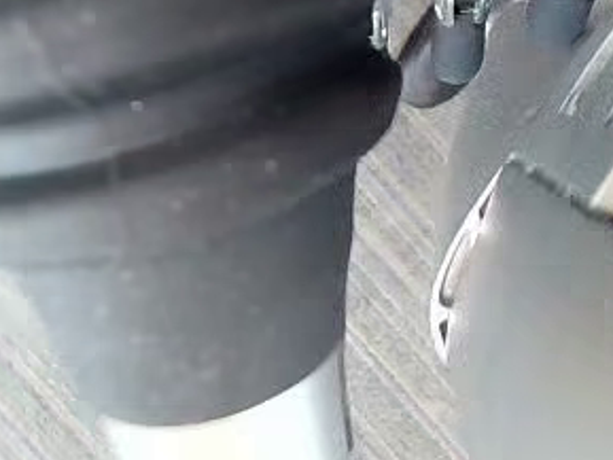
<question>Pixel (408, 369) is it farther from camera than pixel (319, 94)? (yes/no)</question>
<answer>Yes.</answer>
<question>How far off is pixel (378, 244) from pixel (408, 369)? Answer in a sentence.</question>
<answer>My estimate is 0.133 metres.</answer>
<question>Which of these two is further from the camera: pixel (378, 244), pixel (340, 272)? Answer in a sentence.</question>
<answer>Pixel (378, 244) is the farther one.</answer>
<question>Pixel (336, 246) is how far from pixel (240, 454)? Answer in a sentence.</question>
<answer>It's about 0.025 metres.</answer>
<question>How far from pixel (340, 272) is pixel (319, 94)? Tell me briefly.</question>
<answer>Roughly 0.021 metres.</answer>
